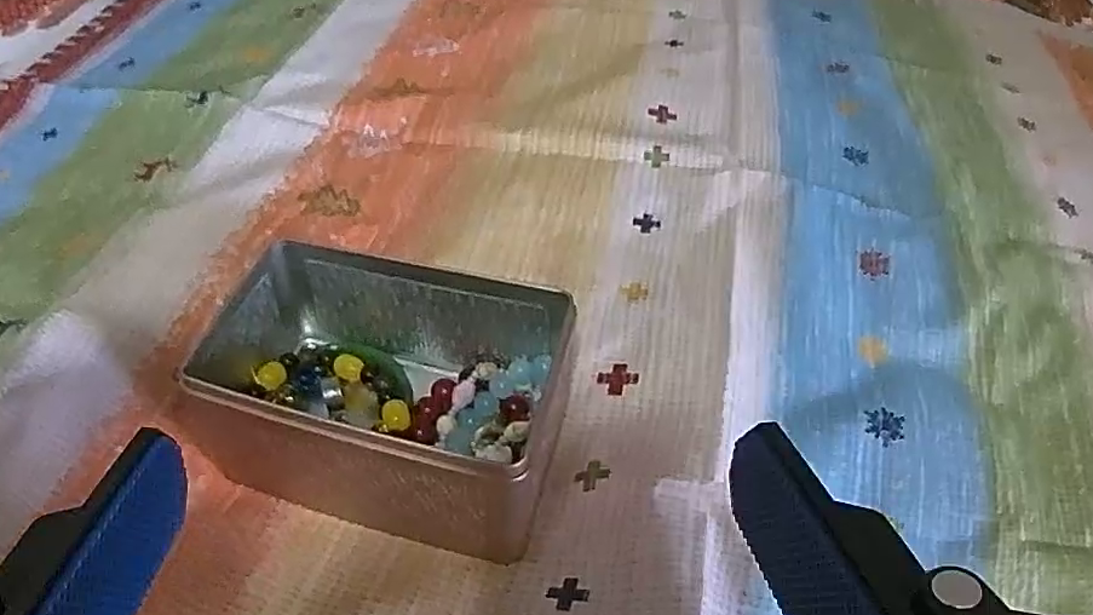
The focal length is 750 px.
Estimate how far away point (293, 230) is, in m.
0.42
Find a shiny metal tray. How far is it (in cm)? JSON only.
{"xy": [427, 317], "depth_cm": 32.6}
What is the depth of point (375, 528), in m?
0.28
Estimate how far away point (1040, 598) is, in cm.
22.2
